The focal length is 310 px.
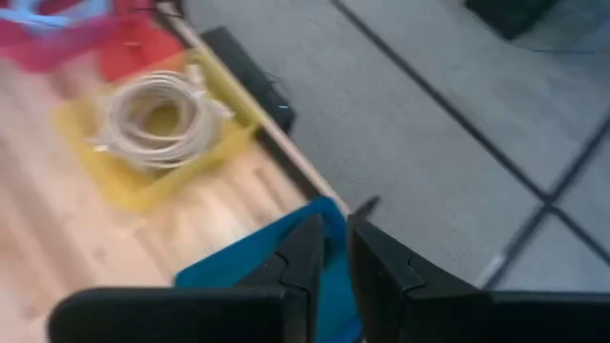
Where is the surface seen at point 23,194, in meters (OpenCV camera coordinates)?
(-0.416, 0.031, 0.450)

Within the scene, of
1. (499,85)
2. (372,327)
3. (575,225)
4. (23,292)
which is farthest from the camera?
(499,85)

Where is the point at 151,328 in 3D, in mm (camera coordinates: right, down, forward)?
(-18, 18, 36)

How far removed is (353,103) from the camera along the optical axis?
1.749 metres

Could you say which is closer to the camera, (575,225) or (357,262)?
(357,262)

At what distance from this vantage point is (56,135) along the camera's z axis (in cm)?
49.4

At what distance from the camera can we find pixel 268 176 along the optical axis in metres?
0.540

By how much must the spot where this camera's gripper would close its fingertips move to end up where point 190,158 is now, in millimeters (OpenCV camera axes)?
(-184, -41, 351)

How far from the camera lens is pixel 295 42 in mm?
1859

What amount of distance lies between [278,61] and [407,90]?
0.789 m

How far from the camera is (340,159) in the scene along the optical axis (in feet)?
5.206

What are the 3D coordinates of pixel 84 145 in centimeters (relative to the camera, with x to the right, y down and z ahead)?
(-35.3, -4.5, 48.7)

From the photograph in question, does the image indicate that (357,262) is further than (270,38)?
No

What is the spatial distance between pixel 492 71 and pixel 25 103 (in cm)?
241.5

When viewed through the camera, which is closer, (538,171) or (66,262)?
(66,262)

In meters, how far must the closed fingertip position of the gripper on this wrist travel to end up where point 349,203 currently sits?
1.408

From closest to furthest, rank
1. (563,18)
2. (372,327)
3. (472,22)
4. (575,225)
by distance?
(372,327) → (575,225) → (472,22) → (563,18)

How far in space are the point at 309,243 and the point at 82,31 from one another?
649mm

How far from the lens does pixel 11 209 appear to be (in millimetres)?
439

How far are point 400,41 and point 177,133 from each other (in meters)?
1.943

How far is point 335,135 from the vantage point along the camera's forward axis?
164.0 cm

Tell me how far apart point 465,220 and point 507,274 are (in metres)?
0.313

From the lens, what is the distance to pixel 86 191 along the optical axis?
46.9 cm

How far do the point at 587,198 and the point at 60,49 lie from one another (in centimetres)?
244.9

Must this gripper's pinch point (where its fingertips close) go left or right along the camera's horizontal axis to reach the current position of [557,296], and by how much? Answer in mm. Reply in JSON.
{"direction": "right", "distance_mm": 18}

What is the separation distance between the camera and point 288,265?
67 mm

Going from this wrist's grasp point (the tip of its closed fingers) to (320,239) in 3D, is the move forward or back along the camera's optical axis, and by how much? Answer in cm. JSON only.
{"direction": "back", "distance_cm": 2.5}
